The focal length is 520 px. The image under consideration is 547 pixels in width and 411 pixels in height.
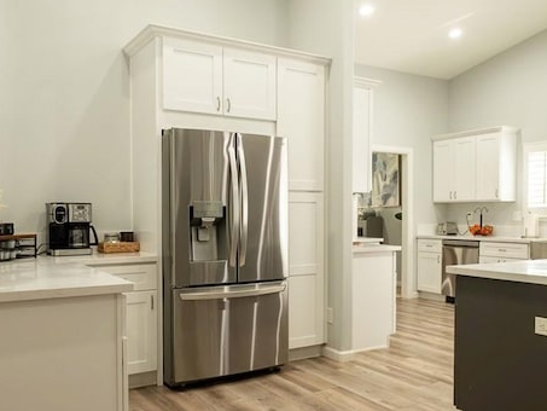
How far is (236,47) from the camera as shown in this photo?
150 inches

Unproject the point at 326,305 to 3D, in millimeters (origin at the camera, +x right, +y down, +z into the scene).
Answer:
(434, 813, 4163)

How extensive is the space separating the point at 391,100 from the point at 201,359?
186 inches

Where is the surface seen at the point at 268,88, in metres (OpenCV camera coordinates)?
(-0.03, -0.88, 3.97)

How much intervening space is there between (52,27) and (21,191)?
1187mm

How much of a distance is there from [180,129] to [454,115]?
17.0 feet

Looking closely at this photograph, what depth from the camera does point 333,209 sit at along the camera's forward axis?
163 inches

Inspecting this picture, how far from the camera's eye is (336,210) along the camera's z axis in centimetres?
411

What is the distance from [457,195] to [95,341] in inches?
229

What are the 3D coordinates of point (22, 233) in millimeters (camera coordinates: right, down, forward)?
(-1703, 195, 3568)

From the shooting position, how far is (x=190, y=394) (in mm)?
3312

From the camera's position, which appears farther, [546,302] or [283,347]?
[283,347]

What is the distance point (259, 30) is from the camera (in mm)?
4623

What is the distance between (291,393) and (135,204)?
1789mm

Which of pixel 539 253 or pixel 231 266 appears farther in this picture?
pixel 539 253

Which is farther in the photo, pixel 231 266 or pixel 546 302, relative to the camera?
pixel 231 266

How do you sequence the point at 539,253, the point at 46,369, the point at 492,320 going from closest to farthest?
the point at 46,369
the point at 492,320
the point at 539,253

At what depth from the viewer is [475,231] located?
6.70m

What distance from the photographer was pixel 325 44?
425 cm

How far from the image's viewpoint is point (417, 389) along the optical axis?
3.32 meters

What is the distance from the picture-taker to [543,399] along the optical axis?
2235 mm

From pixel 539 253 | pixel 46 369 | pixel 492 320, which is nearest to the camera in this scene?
pixel 46 369

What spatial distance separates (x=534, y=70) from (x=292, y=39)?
347 cm
